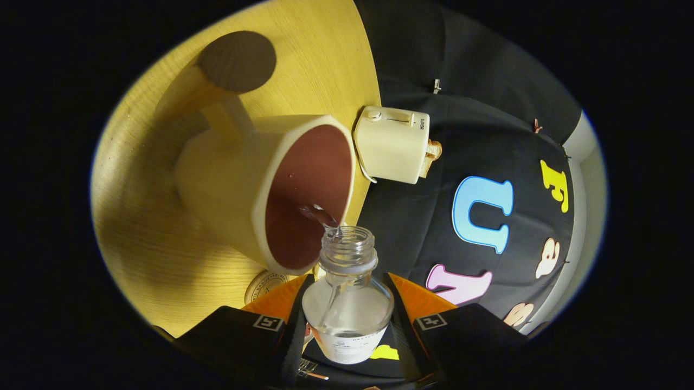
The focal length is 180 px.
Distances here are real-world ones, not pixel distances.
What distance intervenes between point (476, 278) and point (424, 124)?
607 mm

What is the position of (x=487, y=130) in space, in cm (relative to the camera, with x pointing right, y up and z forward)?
(69.0, 42.1, 63.4)

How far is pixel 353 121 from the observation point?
1.144 feet

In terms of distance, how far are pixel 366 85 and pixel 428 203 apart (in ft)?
1.561

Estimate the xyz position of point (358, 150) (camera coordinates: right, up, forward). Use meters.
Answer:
(0.015, 0.133, 0.385)

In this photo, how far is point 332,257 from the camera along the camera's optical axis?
0.300ft

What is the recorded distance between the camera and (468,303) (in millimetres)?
446

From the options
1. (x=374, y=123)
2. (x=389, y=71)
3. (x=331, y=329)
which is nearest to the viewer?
(x=331, y=329)

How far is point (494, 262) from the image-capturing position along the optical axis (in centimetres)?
46.5

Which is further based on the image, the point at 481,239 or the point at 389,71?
the point at 389,71

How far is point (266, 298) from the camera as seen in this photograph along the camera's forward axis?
0.293ft

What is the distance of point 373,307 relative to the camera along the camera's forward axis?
87mm

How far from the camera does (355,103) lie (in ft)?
1.135

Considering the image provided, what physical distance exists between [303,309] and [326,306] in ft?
0.055

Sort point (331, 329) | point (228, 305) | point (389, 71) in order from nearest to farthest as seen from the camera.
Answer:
point (331, 329)
point (228, 305)
point (389, 71)

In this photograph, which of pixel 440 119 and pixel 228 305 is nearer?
pixel 228 305

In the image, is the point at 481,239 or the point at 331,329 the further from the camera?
the point at 481,239

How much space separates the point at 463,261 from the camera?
19.72 inches

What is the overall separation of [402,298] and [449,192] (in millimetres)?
597

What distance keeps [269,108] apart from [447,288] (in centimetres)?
71.1

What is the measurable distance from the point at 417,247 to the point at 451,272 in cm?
16.9

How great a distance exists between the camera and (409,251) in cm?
55.4

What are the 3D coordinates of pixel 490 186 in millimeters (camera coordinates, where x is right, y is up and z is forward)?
(551, 73, 547)
